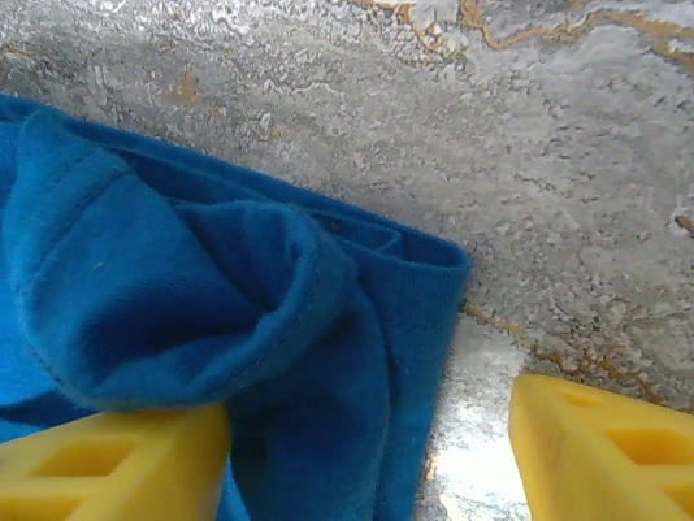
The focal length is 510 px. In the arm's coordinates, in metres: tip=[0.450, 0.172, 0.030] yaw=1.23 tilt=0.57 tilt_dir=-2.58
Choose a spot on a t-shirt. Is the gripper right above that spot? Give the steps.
T-shirt: pixel (208, 289)
Where the gripper would land: (370, 401)
Gap right in the image ≈ -0.015 m
Gap up in the image ≈ 0.025 m
Image right, in the arm's axes = (cos(yaw), sin(yaw)) = (cos(1.23), sin(1.23)) = (0.334, 0.942)
Image up, in the arm's axes = (-sin(yaw), cos(yaw)) = (-0.942, 0.334)
Move = gap right × image right + gap up × image up = -0.015 × (0.334, 0.942) + 0.025 × (-0.942, 0.334) = (-0.029, -0.006) m
Goal = tip + move = (0.450, 0.172) + (-0.029, -0.006) = (0.421, 0.166) m
Length of the move = √((-0.029)² + (-0.006)²) = 0.030 m
Lined up (within 0.02 m)? 0.030 ≥ 0.02, so no
